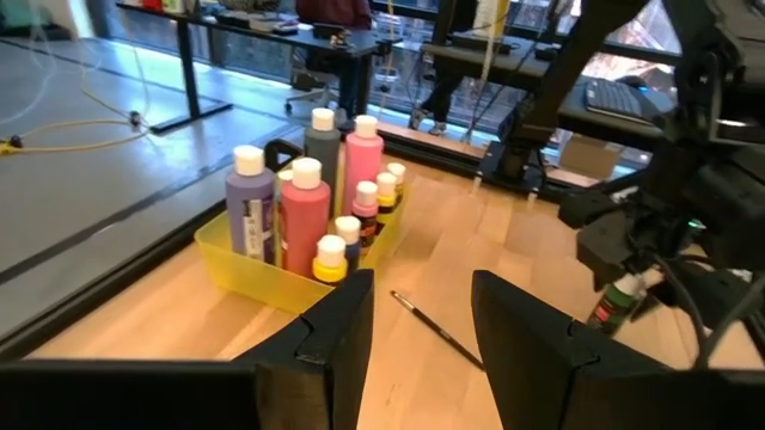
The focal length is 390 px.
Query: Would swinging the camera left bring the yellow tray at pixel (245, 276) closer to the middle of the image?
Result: yes
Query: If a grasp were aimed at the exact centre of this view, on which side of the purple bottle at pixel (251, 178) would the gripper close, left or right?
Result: right
